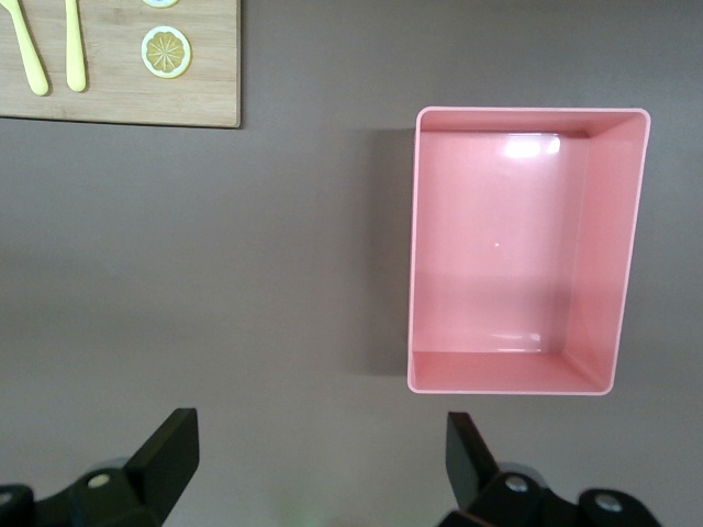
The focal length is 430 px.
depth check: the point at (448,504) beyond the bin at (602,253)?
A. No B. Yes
B
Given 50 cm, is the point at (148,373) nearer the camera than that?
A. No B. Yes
A
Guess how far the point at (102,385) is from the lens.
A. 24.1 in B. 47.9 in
A
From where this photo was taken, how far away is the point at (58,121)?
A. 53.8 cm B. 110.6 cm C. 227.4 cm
A
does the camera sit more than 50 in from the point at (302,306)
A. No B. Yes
A
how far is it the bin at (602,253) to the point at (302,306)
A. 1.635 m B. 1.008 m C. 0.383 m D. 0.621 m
C
